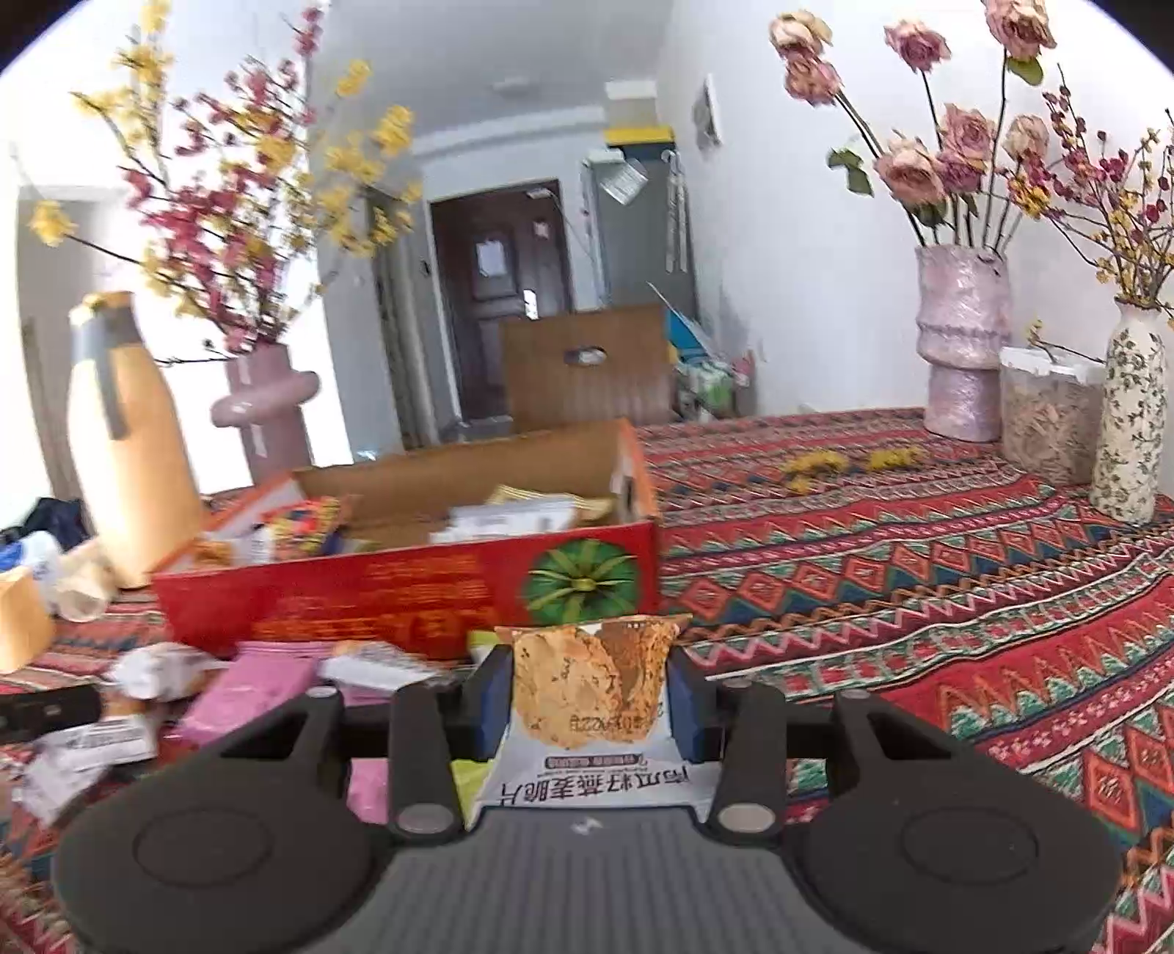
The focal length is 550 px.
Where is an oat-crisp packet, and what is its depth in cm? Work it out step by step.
Location: (591, 697)
Edges: (593, 624), (605, 740)
Size in the image = √((605 − 593)² + (740 − 624)²) = 117 px
Physical size ≈ 2.7 cm
Depth = focal length × physical size ÷ size in the image = 550 × 2.7 ÷ 117 = 12.7 cm
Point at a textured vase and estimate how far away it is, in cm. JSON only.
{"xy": [961, 345], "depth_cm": 49.7}
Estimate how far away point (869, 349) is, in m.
1.040
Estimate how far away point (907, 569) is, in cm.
30.2
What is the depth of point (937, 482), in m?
0.430
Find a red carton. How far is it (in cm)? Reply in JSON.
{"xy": [411, 594], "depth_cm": 26.4}
